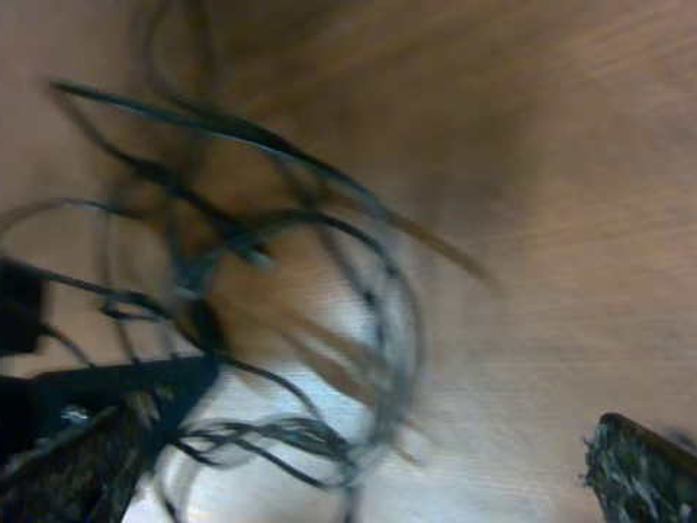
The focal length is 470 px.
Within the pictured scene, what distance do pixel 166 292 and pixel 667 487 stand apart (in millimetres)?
255

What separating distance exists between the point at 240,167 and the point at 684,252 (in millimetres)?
164

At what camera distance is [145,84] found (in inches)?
8.54

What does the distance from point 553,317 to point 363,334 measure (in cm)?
8.0

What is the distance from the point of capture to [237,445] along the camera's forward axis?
0.296 m

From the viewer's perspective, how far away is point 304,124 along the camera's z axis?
178mm

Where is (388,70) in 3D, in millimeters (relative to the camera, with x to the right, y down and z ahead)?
(13, -62, 152)

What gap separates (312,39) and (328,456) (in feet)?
0.654

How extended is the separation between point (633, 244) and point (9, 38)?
31.9 centimetres

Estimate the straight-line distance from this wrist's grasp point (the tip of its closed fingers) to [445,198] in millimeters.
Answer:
89

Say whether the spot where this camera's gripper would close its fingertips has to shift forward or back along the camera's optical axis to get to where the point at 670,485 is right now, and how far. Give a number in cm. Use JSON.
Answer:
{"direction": "back", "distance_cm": 2.6}

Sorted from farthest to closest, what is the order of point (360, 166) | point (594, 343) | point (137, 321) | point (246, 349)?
point (137, 321), point (246, 349), point (360, 166), point (594, 343)

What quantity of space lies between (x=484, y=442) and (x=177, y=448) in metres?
0.241

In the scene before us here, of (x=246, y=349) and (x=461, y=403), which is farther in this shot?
(x=246, y=349)

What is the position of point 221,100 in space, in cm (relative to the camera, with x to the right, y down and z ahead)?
(-5.2, -6.6, 19.5)

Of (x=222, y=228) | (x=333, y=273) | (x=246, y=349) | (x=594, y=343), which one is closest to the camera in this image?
(x=594, y=343)

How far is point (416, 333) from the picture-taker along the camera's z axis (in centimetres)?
18.7

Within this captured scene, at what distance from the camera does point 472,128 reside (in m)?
0.144

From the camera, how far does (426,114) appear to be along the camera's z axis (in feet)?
0.493

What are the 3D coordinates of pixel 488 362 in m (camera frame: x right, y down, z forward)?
(0.052, 0.038, 0.173)

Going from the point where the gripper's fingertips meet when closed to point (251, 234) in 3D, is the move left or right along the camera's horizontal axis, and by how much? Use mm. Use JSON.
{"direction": "left", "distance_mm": 48}

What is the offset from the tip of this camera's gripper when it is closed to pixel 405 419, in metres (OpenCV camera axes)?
(0.021, 0.035, 0.113)

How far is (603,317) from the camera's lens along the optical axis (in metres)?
0.144

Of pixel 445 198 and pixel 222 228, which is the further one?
pixel 222 228

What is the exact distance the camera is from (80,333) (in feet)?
1.171

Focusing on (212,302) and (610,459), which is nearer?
(610,459)

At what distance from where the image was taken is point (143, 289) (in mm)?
285
